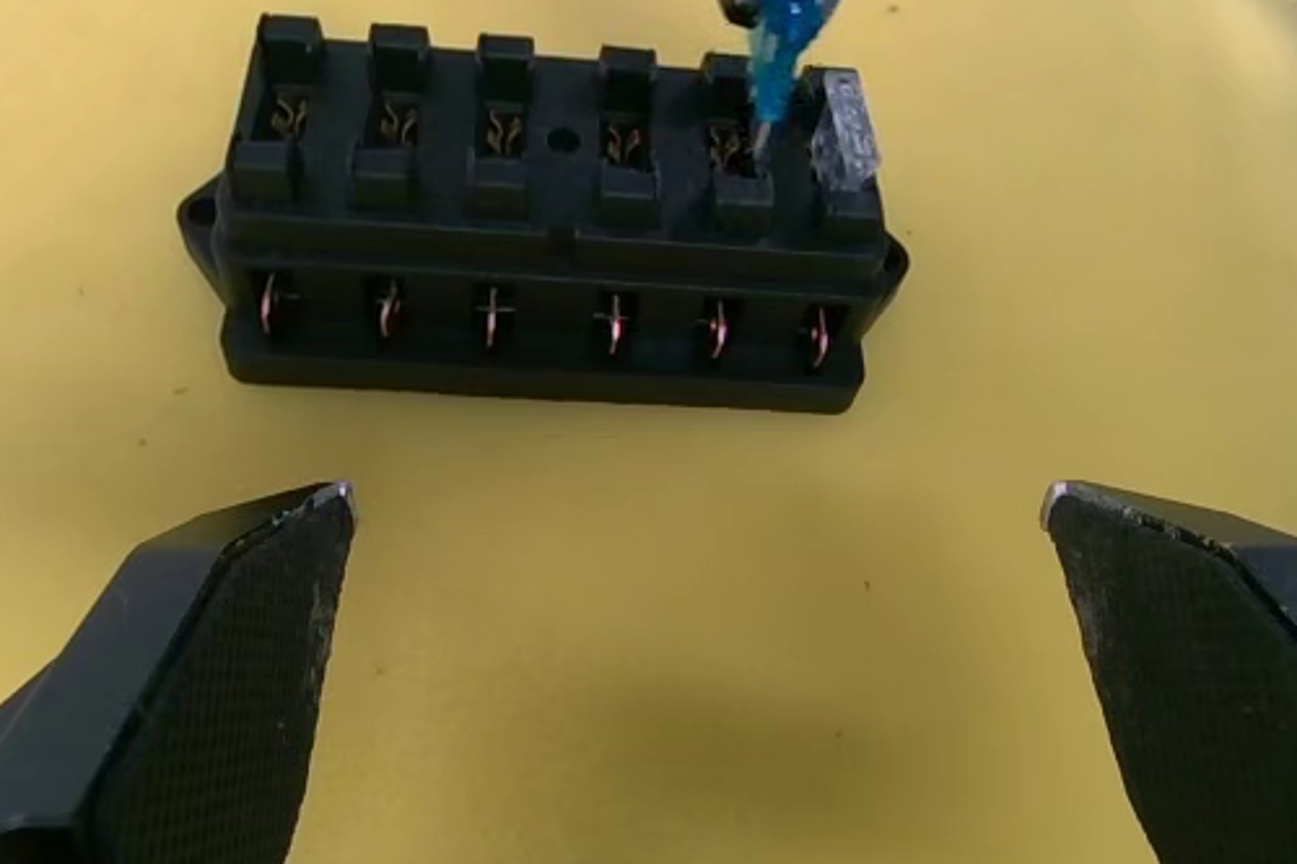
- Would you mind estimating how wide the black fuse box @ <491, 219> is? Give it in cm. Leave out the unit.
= 4.7
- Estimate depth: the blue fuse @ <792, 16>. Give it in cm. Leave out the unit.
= 9.7
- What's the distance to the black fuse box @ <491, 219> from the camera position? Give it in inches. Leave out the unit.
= 5.0
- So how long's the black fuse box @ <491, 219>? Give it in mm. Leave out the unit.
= 97
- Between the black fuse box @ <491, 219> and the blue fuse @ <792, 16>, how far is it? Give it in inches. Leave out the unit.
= 1.8
